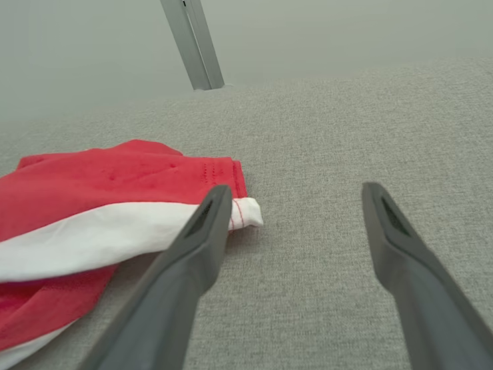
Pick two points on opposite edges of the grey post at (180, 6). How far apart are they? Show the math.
True size: about 7.4 cm
Edge pixels: (164, 12), (200, 0)
Apparent size = sqrt((200 - 164)^2 + (12 - 0)^2) = 38 px
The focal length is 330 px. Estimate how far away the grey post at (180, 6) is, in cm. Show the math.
Distance = focal length * true size / apparent size = 330 * 7.4 / 38 = 64.3 cm
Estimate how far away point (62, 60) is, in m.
0.691
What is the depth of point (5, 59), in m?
0.695
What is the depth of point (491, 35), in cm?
61.5
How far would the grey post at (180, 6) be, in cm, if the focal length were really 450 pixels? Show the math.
Distance = focal length * true size / apparent size = 450 * 7.4 / 38 = 87.6 cm
